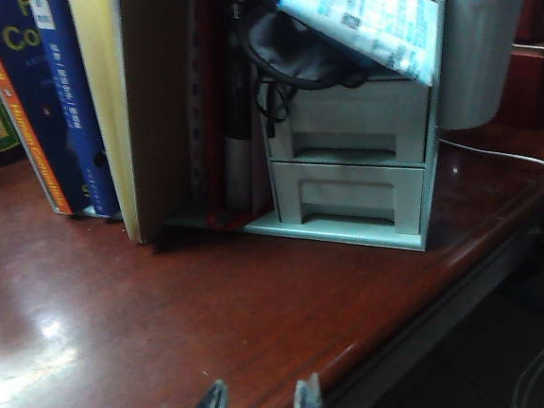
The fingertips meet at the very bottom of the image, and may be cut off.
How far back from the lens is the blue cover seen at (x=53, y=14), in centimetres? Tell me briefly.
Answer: Looks like 30.3 cm.
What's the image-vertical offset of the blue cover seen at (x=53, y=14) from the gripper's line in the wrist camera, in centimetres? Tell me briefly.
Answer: 5.0 cm up in the tool frame.
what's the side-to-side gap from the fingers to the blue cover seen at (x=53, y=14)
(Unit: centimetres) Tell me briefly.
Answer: 16.9 cm left or so.
